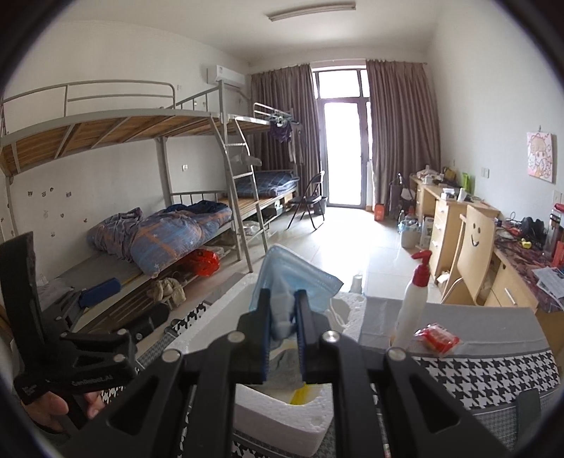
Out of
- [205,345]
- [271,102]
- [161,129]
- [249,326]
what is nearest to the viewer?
[249,326]

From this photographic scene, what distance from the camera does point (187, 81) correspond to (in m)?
2.19

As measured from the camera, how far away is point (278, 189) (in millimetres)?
3121

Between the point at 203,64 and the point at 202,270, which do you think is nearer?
the point at 202,270

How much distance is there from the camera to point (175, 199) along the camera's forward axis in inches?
95.36

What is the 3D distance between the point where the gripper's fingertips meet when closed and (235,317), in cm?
16.2

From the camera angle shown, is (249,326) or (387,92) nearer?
(249,326)

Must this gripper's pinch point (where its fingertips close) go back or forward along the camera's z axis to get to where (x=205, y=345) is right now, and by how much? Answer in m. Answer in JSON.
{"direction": "forward", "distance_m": 0.083}

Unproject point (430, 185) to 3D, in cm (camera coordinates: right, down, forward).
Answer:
(170.7, -62.5, 200.9)

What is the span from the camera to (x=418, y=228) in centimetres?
213.8

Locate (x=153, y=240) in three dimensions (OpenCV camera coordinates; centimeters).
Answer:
(-78.5, 0.5, 114.4)

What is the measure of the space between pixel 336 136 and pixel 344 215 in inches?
55.59

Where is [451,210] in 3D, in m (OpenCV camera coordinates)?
(1.295, -0.230, 1.277)

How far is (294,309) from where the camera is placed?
0.11 meters

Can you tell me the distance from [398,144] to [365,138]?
59.2 cm

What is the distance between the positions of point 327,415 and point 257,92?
4.42 metres

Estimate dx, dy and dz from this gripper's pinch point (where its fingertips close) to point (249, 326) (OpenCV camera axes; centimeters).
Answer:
(-1.5, 0.0, -4.4)

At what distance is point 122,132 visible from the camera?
130.1cm

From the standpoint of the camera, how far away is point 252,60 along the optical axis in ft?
10.17

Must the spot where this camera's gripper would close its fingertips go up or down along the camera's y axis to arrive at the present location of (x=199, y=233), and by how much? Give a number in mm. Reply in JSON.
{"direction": "up", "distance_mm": 81}

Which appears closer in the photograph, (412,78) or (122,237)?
(122,237)

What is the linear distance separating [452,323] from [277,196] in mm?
2905

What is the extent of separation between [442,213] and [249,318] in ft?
6.27

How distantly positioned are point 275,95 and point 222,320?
4.09m

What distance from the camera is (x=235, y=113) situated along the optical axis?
3295mm

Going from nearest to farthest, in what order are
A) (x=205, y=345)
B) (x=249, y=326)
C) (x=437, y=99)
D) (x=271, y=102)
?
(x=249, y=326)
(x=205, y=345)
(x=437, y=99)
(x=271, y=102)

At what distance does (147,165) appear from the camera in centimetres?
198.9
